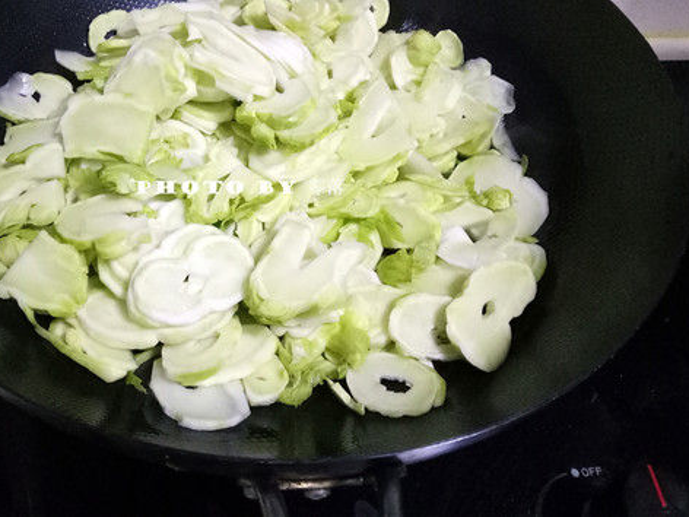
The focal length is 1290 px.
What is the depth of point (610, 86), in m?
0.534
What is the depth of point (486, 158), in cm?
53.8
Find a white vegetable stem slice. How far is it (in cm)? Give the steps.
Position in the image: (190, 276)
Edges: (127, 304), (248, 250)
Span in the image = √((248 − 127)² + (304 − 250)²) = 133 px
Physical span ≈ 4.9 cm
Depth = focal length × physical span / span in the image = 1290 × 4.9 / 133 = 47.5 cm
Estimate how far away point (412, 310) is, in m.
0.483
